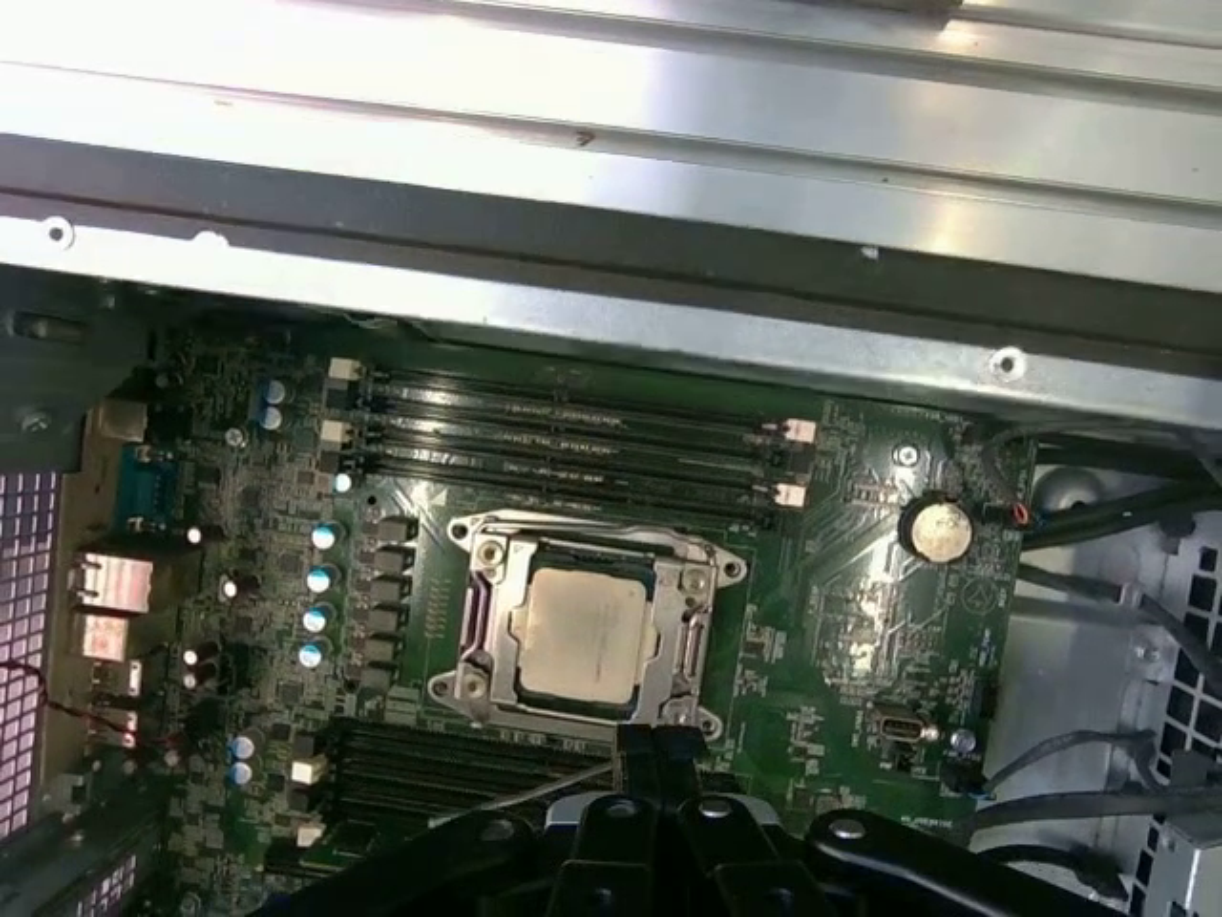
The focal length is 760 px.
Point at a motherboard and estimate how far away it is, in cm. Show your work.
Location: (468, 558)
Edges: (83, 617), (1005, 617)
Apparent size = 1005 − 83 = 922 px
Actual size ≈ 30.7 cm
Depth = focal length × actual size / apparent size = 760 × 30.7 / 922 = 25.3 cm
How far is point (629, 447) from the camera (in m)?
0.26
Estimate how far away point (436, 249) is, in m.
0.11
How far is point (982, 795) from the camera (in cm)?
24.5
